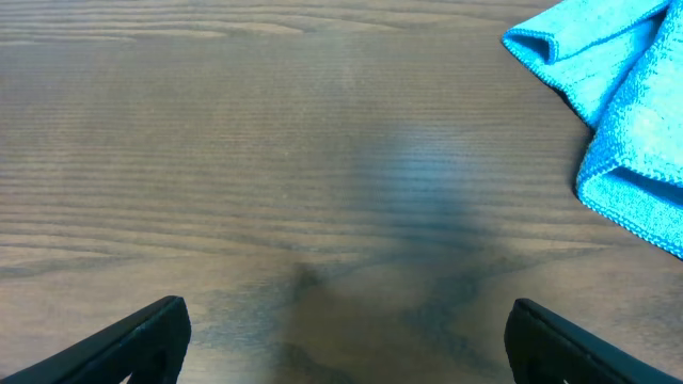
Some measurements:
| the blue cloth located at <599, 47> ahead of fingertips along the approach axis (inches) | 7.6 |
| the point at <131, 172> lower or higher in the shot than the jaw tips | higher |
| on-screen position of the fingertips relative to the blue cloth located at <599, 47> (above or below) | below |
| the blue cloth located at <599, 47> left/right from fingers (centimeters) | 18.0 right |
